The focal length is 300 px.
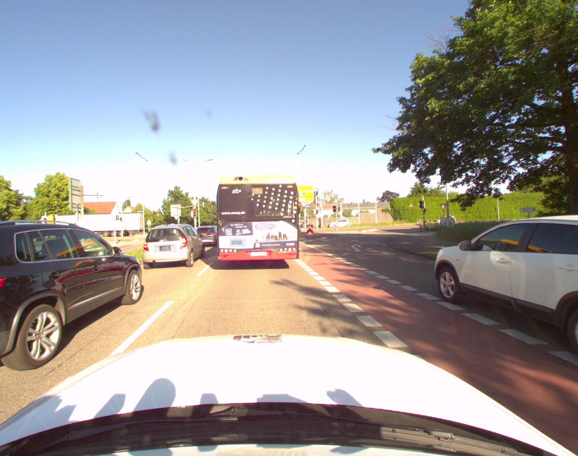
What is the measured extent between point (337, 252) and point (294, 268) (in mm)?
5513

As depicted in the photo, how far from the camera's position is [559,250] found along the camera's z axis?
12.5ft

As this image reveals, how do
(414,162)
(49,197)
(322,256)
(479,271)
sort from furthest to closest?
(49,197)
(414,162)
(322,256)
(479,271)

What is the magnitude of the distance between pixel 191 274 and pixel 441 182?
16.0 m

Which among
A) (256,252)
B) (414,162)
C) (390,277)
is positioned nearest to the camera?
(390,277)

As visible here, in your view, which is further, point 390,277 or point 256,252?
point 256,252

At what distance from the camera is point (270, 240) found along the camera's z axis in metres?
9.18

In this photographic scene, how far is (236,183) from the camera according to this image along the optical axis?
9060 mm

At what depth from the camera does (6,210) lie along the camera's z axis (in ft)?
163

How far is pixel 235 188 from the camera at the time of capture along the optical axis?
29.6ft

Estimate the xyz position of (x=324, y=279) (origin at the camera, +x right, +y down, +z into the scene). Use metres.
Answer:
(0.89, 1.34, 8.05)

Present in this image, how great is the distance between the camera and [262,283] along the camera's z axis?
24.4ft

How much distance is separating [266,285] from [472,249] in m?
4.13

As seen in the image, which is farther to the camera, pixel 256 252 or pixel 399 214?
pixel 399 214

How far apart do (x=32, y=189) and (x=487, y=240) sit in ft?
220

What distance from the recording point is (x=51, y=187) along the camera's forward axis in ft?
166

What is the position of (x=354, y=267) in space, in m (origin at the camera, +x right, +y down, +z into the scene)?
(2.08, 1.27, 10.22)

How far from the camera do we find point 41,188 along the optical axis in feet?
160

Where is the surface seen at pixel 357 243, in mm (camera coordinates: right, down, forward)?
(4362, 999, 20470)

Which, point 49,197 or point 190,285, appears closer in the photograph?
point 190,285

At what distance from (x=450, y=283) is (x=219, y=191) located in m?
6.35

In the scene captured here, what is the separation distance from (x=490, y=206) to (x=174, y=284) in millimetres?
79328

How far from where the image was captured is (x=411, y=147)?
1372 cm
